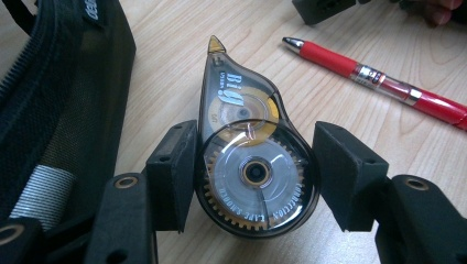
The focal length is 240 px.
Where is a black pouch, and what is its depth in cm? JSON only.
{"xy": [65, 83], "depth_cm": 7.2}
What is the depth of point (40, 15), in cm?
6.9
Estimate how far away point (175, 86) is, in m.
0.163
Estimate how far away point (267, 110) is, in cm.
10.2
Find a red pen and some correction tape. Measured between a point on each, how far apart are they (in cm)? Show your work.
Red pen: pixel (426, 101), depth ≈ 14.9 cm
Correction tape: pixel (257, 180), depth ≈ 8.6 cm
Offset in the image plane ≈ 11.9 cm
Depth offset = 14.9 - 8.6 = 6.3 cm
Total distance = sqrt(offset in the image plane^2 + depth offset^2) = sqrt(11.9^2 + 6.3^2) = 13.5 cm
